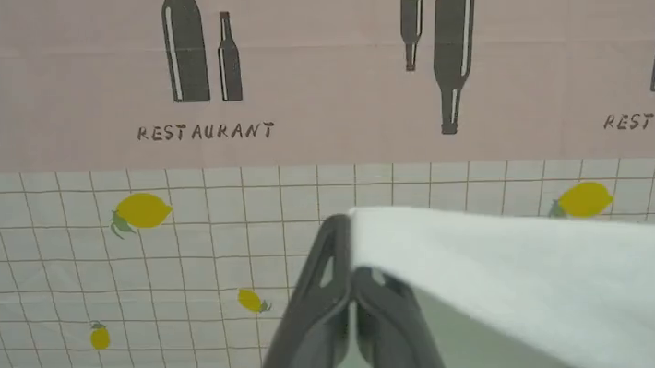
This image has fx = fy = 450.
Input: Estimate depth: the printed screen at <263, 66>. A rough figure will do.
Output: It's roughly 56 centimeters from the lens.
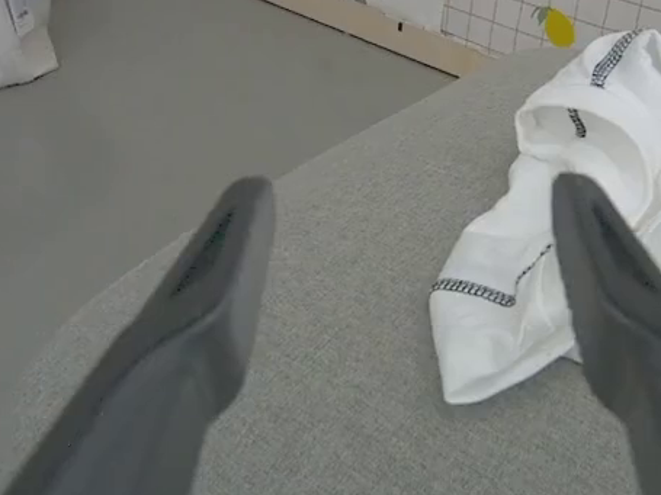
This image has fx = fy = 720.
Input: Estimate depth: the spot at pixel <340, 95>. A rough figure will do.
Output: It's roughly 129 centimeters from the lens.
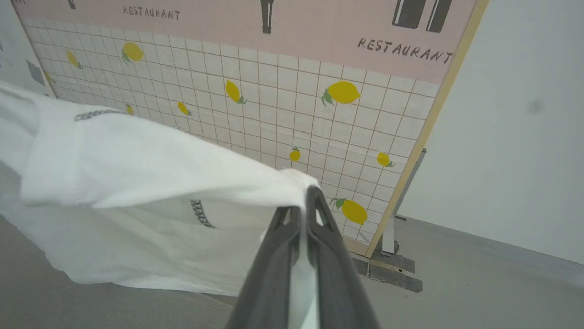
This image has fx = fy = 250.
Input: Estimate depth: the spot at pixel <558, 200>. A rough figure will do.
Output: It's roughly 71 centimeters from the lens.
